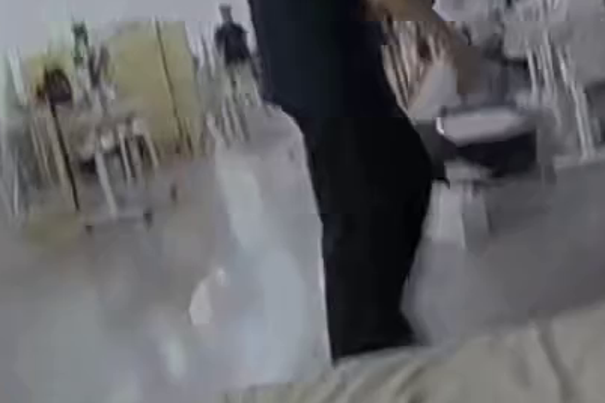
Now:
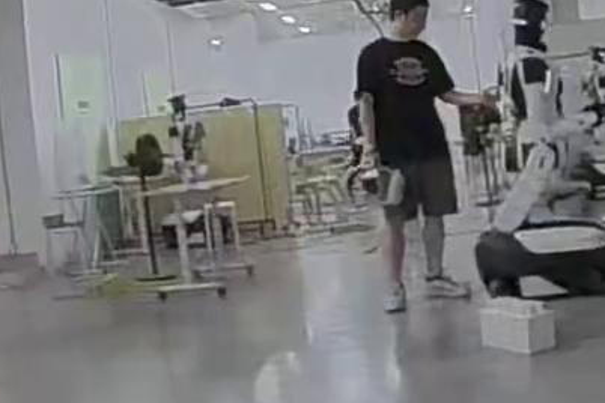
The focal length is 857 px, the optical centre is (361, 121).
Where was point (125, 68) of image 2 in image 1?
[22, 2]
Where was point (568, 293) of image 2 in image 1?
[494, 177]
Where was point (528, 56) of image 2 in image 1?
out of view
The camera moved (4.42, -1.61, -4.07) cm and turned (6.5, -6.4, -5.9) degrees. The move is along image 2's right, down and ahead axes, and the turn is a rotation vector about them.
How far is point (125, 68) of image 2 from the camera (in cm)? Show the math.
In image 1: (22, 2)
Lens distortion: too large to triangulate
Estimated depth ≈ 817.1 cm
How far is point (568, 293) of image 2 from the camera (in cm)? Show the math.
In image 1: (494, 177)
Lens distortion: too large to triangulate
Estimated depth ≈ 421.6 cm
